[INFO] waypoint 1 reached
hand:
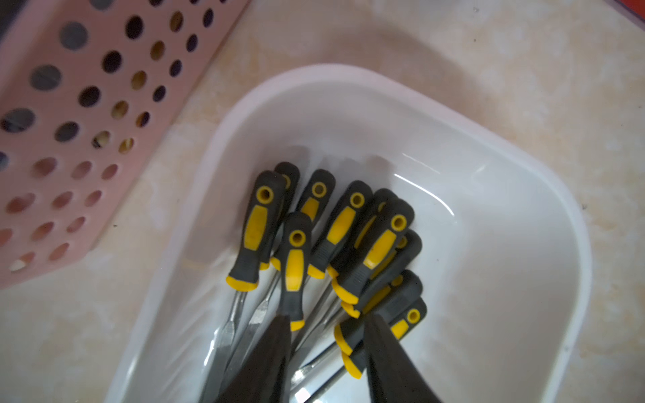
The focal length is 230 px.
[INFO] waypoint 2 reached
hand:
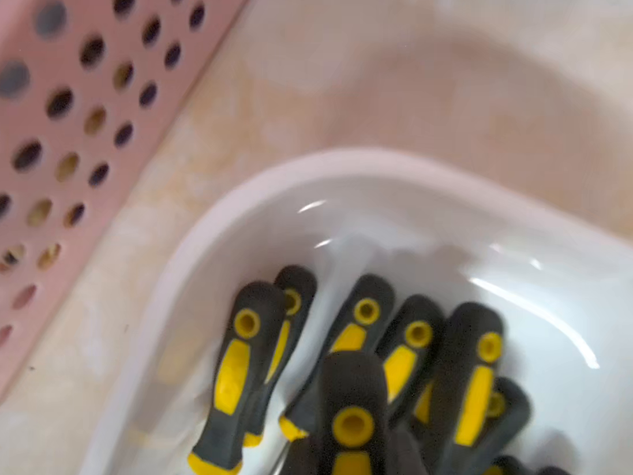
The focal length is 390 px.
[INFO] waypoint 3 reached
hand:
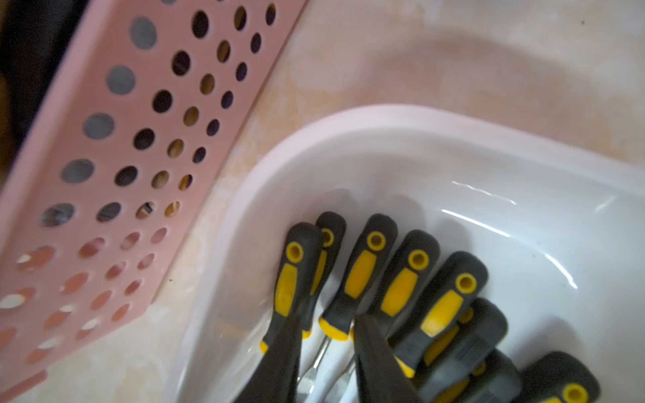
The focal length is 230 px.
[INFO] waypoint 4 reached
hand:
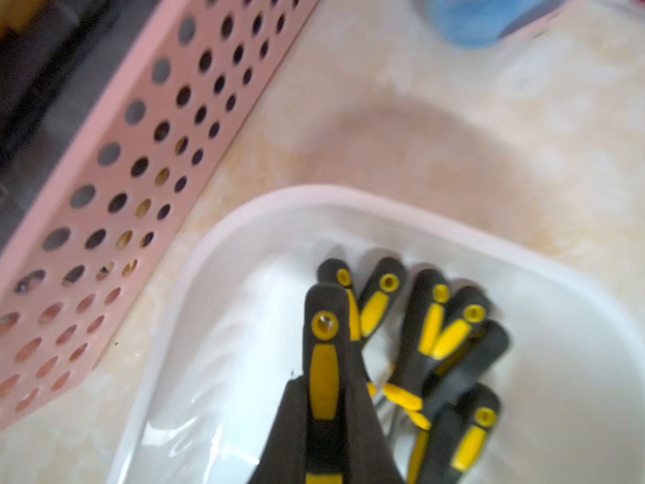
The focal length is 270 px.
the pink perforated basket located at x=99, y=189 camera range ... 87 millimetres
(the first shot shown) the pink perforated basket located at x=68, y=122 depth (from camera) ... 81 millimetres
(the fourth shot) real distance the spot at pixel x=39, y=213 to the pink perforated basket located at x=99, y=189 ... 19 millimetres
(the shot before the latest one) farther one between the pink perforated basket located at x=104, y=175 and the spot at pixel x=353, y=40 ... the spot at pixel x=353, y=40
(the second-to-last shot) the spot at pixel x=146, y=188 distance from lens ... 93 millimetres
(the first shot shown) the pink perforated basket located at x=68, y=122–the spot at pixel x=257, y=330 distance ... 133 millimetres
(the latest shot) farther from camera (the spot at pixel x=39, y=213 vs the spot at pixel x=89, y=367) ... the spot at pixel x=89, y=367
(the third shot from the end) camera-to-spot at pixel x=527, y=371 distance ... 144 millimetres
